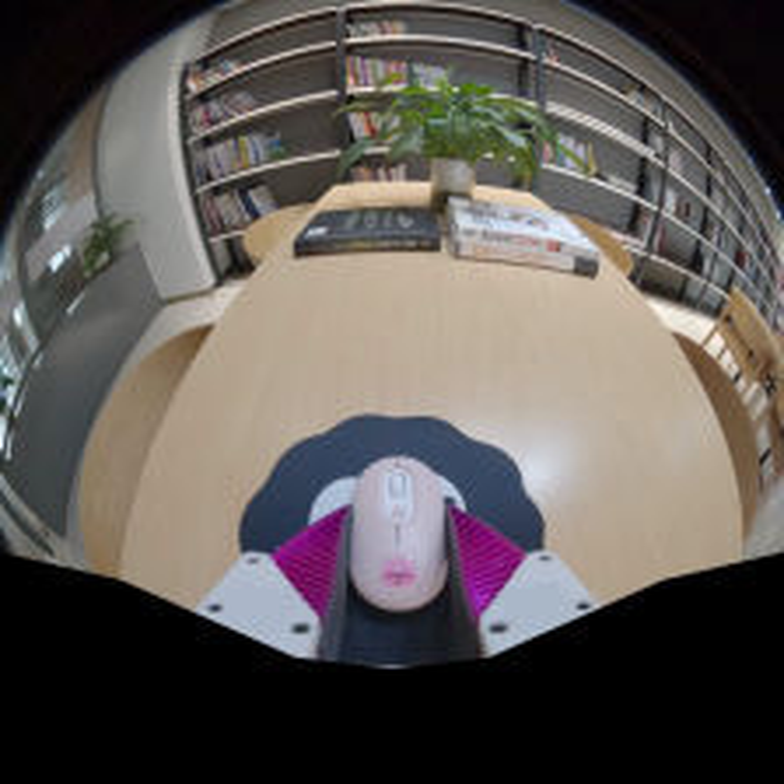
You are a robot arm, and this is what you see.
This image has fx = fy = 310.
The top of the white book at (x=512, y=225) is 53 millimetres above the work surface.
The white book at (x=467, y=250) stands 27 millimetres high.
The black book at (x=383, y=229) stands 31 millimetres high.
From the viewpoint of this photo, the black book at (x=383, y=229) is 463 millimetres away.
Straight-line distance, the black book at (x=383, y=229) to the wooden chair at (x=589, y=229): 752 millimetres.
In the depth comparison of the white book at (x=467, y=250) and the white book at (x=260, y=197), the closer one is the white book at (x=467, y=250).
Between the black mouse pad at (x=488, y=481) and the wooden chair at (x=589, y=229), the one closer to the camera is the black mouse pad.
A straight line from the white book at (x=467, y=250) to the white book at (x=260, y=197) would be 1902 millimetres long.
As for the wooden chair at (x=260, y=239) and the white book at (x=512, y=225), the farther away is the wooden chair.
